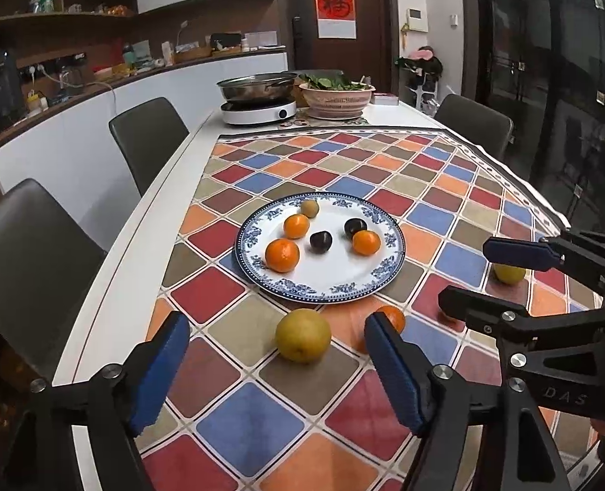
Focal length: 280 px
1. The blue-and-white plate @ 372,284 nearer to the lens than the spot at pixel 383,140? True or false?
true
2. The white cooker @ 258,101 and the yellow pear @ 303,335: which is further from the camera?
the white cooker
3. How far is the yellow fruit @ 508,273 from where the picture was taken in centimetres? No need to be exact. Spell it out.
twenty-eight centimetres
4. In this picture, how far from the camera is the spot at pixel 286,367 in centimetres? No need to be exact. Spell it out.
twenty-four centimetres
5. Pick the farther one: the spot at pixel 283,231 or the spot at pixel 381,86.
the spot at pixel 381,86
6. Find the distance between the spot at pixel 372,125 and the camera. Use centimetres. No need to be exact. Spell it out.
eighty centimetres
